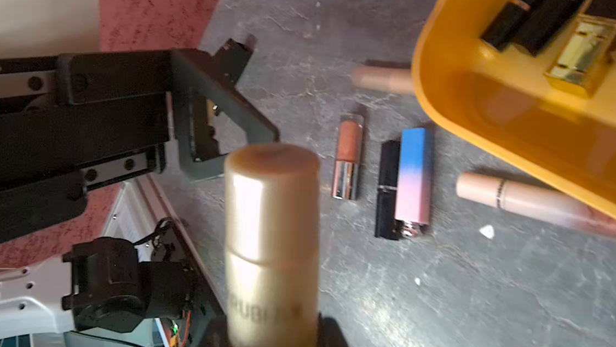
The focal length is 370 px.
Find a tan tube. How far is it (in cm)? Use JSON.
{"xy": [271, 171], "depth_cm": 7.0}
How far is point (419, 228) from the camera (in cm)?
29.2
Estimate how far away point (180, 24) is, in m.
0.672
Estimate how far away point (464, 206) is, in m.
0.275
